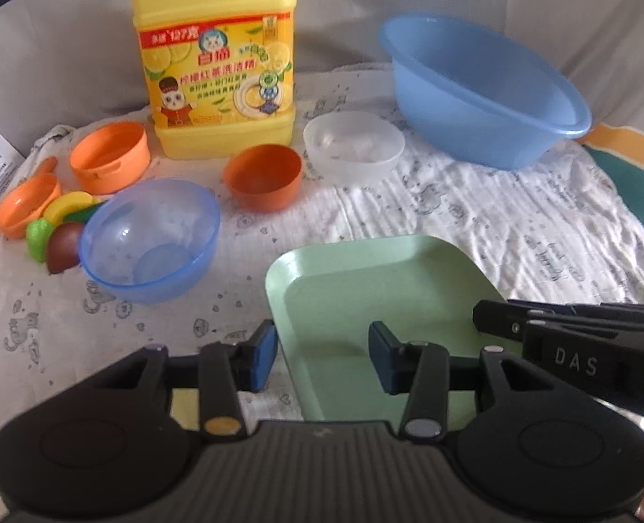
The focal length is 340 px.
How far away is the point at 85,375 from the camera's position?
0.185 meters

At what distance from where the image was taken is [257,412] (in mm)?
185

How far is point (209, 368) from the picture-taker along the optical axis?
3.39 inches

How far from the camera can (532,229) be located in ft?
0.935

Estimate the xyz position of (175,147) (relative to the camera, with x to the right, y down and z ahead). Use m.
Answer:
(-0.152, -0.116, 0.316)

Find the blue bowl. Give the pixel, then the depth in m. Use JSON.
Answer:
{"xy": [149, 239], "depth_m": 0.253}

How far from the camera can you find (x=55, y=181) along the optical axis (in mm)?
281

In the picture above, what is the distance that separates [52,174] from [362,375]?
0.381 metres

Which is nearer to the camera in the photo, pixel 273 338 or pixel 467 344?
pixel 273 338

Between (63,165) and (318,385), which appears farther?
(63,165)

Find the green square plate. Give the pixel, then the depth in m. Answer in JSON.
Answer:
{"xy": [378, 290], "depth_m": 0.188}

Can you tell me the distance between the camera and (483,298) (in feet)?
0.601

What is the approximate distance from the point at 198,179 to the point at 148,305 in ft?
0.461

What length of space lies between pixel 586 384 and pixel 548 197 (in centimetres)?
30.6

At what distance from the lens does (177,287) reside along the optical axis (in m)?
0.202

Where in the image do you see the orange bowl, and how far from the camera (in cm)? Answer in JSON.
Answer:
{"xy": [263, 176], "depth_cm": 29.3}

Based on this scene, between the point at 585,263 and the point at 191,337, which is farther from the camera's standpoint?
the point at 585,263

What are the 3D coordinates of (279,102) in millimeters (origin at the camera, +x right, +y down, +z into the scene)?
(-41, -153, 302)

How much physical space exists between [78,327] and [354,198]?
0.255m

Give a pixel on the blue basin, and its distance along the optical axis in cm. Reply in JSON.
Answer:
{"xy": [484, 88], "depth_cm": 42.8}

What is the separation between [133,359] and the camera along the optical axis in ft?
0.278
